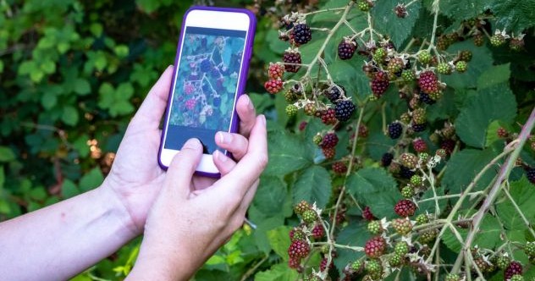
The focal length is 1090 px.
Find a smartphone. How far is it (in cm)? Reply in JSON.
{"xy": [207, 81], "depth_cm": 89.3}
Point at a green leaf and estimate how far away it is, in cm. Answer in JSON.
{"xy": [485, 113], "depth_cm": 90.2}
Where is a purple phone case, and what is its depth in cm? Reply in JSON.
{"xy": [242, 72], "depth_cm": 87.7}
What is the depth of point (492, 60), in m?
0.949
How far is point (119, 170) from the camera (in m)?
0.923
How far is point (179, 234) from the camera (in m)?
0.790
